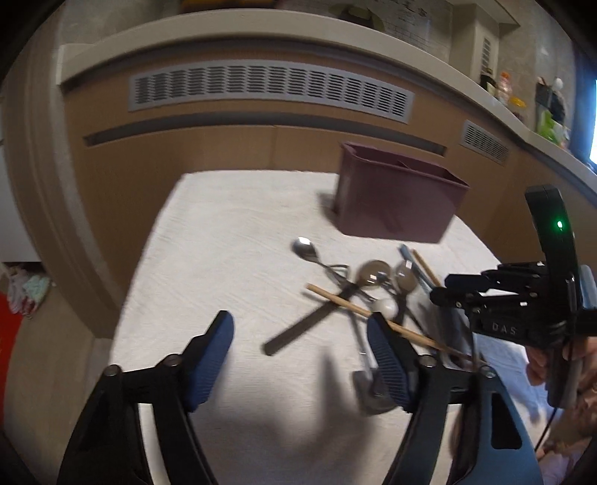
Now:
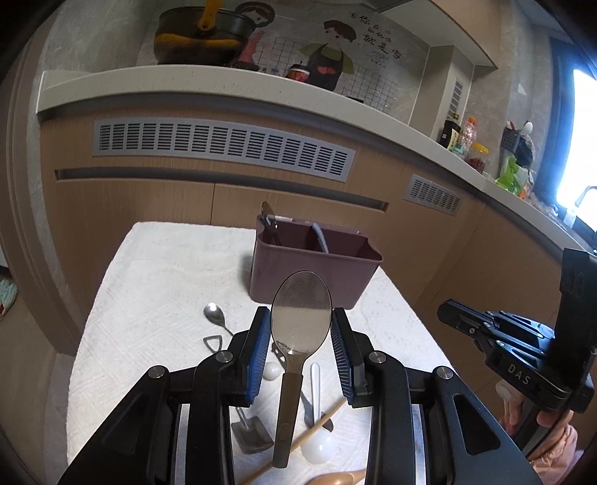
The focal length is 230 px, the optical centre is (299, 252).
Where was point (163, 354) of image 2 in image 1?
[249, 300]
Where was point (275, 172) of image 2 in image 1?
[339, 112]
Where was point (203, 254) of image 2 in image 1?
[274, 194]
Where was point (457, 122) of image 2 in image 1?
[492, 76]
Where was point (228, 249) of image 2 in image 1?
[301, 189]
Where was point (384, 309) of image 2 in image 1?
[466, 245]
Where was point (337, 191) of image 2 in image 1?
[399, 133]
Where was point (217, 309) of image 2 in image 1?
[309, 242]
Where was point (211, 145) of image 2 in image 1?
[269, 85]
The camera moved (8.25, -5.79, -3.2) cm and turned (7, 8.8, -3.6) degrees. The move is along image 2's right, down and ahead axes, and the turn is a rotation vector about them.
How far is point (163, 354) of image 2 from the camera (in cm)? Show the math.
In image 1: (249, 300)
Lens distortion: too large to triangulate
Estimated depth ≈ 21.6 cm
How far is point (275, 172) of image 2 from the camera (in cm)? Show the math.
In image 1: (339, 112)
Lens distortion: too large to triangulate
Estimated depth ≈ 46.3 cm
